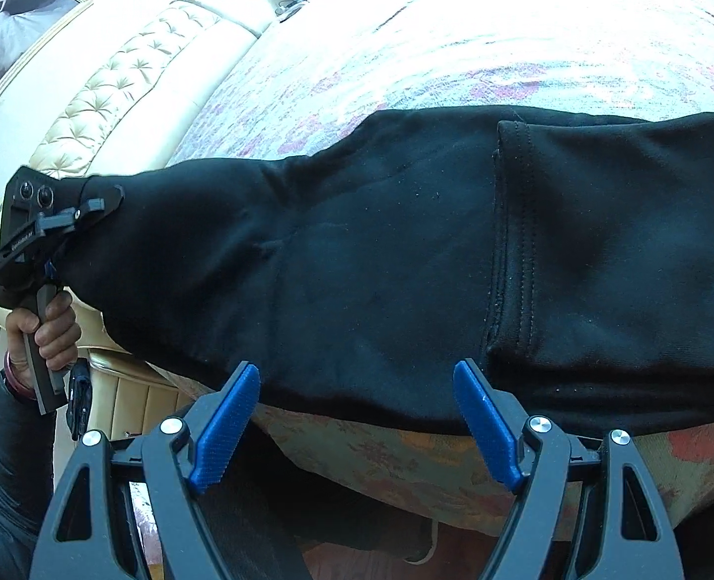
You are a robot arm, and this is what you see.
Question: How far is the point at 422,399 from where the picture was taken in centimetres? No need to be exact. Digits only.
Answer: 14

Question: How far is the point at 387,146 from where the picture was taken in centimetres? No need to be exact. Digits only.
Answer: 22

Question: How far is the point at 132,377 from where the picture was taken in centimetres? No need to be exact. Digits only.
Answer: 79

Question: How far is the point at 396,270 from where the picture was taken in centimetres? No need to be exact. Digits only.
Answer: 18

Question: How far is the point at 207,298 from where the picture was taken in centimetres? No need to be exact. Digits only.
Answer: 22

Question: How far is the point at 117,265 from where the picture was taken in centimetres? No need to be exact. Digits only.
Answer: 17

